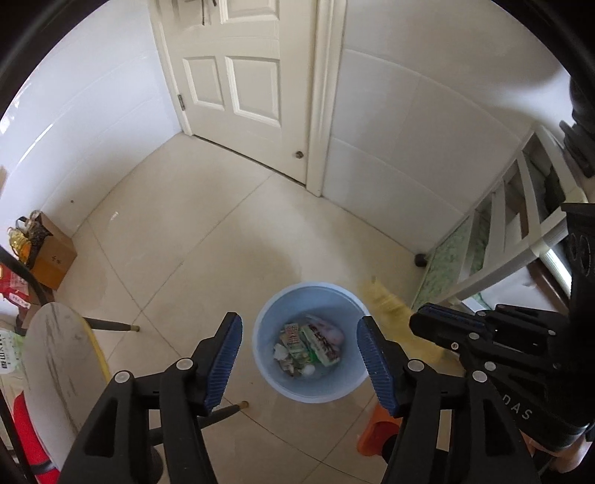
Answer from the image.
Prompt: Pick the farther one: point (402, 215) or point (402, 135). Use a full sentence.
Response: When point (402, 215) and point (402, 135) are compared by camera distance, the farther is point (402, 215).

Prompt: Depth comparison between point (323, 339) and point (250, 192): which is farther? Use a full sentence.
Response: In this photo, of point (323, 339) and point (250, 192), the more distant one is point (250, 192).

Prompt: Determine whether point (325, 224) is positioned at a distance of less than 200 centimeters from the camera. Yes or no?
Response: yes

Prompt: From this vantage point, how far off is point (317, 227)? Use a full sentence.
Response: From where the picture was taken, point (317, 227) is about 81.9 centimeters away.

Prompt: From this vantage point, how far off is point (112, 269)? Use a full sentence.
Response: Point (112, 269) appears at a camera distance of 73.5 centimeters.

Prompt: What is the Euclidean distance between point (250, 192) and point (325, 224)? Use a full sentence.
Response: Point (325, 224) lies at a distance from point (250, 192) of about 32.7 centimeters.

